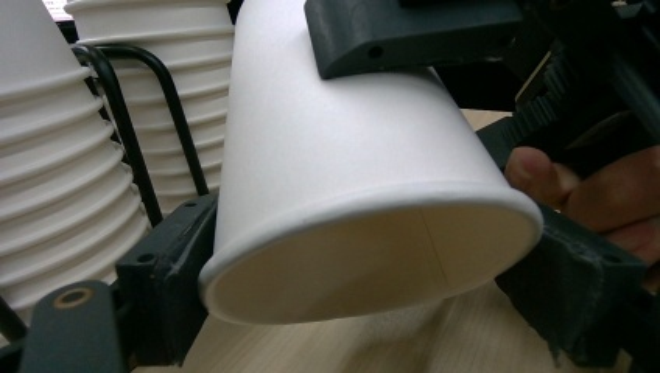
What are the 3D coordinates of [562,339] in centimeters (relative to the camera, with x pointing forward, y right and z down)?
(6.9, 4.8, 3.2)

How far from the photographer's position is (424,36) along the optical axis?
0.238 feet

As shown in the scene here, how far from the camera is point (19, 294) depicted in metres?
0.121

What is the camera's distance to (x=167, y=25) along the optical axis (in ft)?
0.539

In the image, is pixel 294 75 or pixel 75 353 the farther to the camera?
pixel 294 75

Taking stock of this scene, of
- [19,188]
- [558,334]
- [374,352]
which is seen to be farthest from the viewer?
[374,352]

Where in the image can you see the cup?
(351, 257)

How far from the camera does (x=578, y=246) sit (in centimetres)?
6.6

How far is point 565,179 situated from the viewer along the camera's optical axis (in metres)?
0.118

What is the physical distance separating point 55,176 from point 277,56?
101 mm

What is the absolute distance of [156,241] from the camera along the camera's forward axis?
0.071 meters

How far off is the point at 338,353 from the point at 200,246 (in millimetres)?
102

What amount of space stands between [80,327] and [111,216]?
0.104m

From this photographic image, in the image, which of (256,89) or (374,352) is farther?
(374,352)

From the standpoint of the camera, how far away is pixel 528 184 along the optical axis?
11.7cm

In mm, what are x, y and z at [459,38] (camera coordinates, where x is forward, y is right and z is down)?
(73, 29, -32)

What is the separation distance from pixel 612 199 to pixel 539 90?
45 millimetres

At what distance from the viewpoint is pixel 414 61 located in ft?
0.222
